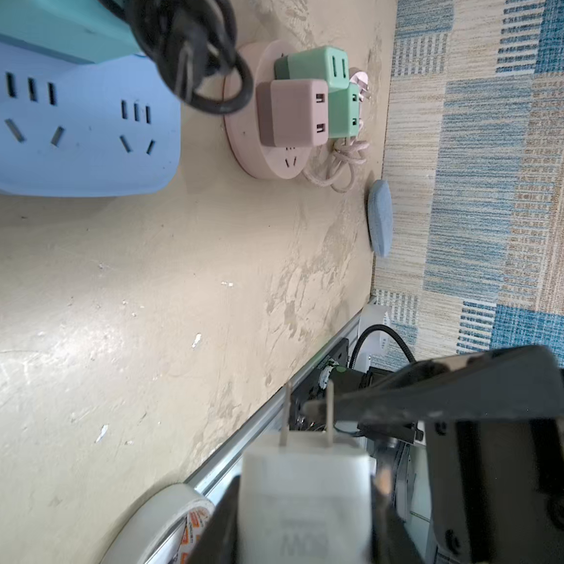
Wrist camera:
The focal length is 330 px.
- gripper opening for the pink plug adapter at (290, 100): 0.054 metres.
- the round pink power strip at (264, 162) or the blue power strip at (26, 122) farther away: The round pink power strip.
- the teal plug at (345, 98) camera range: 0.281 metres.
